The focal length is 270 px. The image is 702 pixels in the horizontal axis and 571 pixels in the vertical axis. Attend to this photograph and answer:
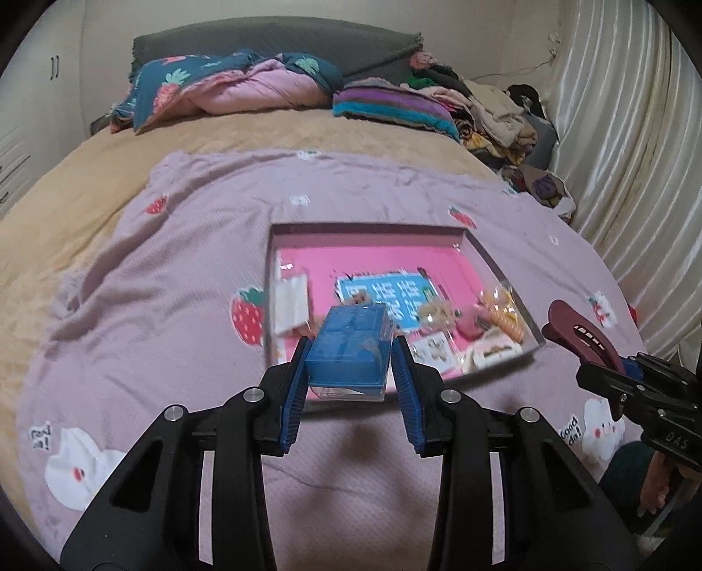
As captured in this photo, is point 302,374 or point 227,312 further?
point 227,312

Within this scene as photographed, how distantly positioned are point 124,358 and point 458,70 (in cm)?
252.0

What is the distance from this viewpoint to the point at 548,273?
414 mm

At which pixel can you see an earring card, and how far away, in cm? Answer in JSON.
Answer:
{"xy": [432, 352], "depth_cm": 25.7}

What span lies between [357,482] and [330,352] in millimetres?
151

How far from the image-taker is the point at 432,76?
138.4cm

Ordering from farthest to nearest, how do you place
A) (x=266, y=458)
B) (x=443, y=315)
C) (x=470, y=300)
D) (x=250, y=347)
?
(x=470, y=300) → (x=443, y=315) → (x=250, y=347) → (x=266, y=458)

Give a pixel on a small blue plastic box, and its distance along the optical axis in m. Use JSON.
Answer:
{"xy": [349, 354], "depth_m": 0.104}

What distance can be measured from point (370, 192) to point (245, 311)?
1.112 feet

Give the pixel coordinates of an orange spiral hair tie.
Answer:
[505,323]

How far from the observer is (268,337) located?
0.23 meters

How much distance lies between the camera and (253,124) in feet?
2.69

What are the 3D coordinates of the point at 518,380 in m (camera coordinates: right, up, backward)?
(0.198, -0.118, -0.258)

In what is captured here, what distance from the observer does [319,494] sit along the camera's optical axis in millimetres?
162

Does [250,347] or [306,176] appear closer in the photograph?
[250,347]

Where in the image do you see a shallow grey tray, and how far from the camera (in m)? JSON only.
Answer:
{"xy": [483, 253], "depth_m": 0.375}

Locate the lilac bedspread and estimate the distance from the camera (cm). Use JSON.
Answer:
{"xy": [176, 272], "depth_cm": 27.9}

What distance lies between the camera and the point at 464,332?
28.5 centimetres

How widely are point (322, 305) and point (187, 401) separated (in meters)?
0.18

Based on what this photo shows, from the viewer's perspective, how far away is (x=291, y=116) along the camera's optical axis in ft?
3.12

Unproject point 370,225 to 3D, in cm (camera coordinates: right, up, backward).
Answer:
(2.8, 7.6, -37.1)

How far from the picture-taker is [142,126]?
30.10 inches
